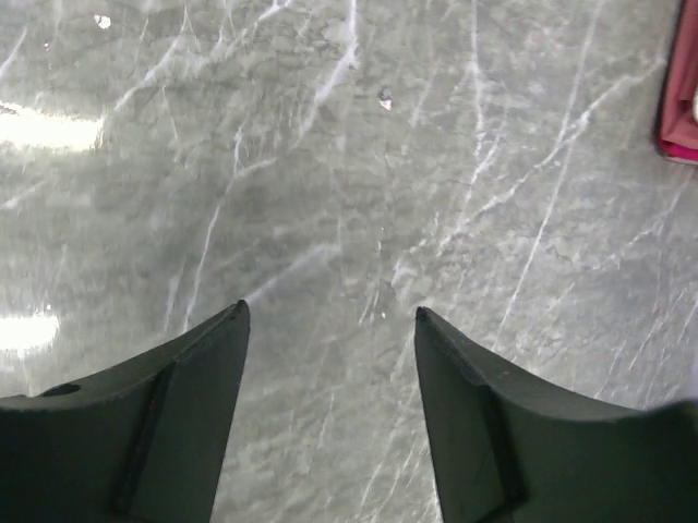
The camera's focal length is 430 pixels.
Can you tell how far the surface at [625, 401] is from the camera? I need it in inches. 22.4 inches.
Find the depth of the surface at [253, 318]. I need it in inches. 11.3 inches.
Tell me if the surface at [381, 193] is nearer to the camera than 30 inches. Yes.
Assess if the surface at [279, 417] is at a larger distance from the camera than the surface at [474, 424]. Yes.
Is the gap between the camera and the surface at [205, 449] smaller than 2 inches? No.
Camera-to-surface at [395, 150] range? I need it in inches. 12.5 inches.
